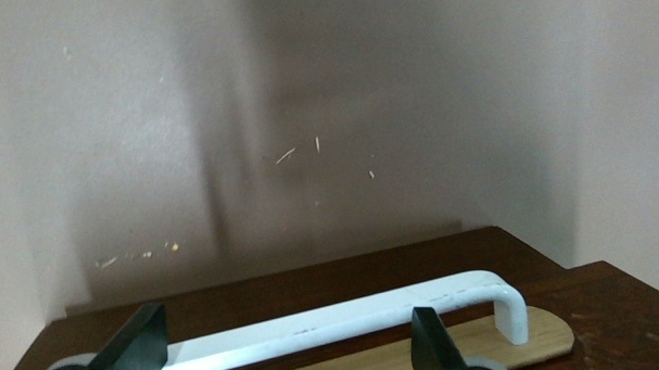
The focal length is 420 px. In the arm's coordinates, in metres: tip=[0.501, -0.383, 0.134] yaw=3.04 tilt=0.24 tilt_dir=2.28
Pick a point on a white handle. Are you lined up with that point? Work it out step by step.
White handle: at (400, 318)
Going straight down, the gripper lands at: (265, 198)
Gap right in the image ≈ 0.047 m
Gap up in the image ≈ -0.008 m
Image right, in the arm's axes = (cos(yaw), sin(yaw)) = (cos(3.04), sin(3.04)) = (-0.995, 0.101)
Image up, in the arm's axes = (-sin(yaw), cos(yaw)) = (-0.101, -0.995)
Move = gap right * image right + gap up * image up = 0.047 * (-0.995, 0.101) + (-0.008) * (-0.101, -0.995) = (-0.046, 0.013) m
Target = tip + move = (0.501, -0.383) + (-0.046, 0.013) = (0.455, -0.370) m
Distance to move = sqrt((-0.046)^2 + 0.013^2) = 0.048 m
Lined up (within 0.02 m)? 0.048 >= 0.02, so no
